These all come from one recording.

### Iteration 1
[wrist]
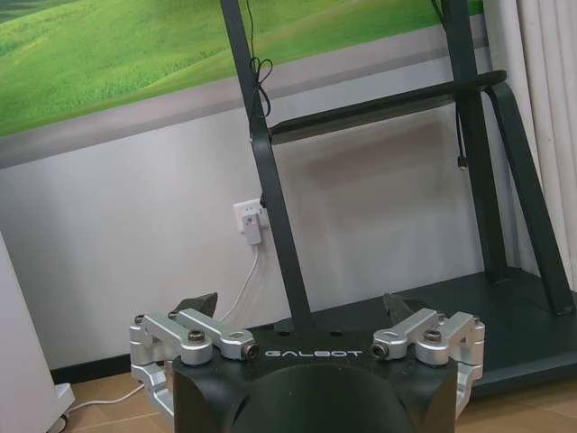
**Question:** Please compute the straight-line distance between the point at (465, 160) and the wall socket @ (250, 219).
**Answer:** 22.6 inches


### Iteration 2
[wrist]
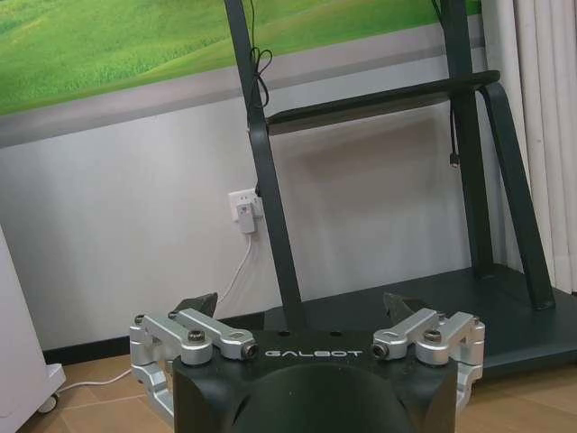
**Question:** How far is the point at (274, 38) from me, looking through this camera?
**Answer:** 37.4 inches

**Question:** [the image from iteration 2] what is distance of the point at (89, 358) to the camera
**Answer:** 43.5 inches

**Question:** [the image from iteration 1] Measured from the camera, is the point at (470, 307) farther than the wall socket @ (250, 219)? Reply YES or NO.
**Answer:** NO

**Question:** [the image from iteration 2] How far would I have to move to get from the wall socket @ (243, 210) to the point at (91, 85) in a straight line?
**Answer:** 21.7 inches

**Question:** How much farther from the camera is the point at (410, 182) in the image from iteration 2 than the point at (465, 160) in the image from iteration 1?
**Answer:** 6.6 inches

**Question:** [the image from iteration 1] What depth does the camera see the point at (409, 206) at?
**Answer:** 39.7 inches

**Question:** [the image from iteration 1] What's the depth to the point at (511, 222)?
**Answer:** 37.4 inches

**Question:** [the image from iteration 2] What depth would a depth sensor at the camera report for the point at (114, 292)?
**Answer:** 42.5 inches

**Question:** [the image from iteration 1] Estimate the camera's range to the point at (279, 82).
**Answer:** 37.8 inches

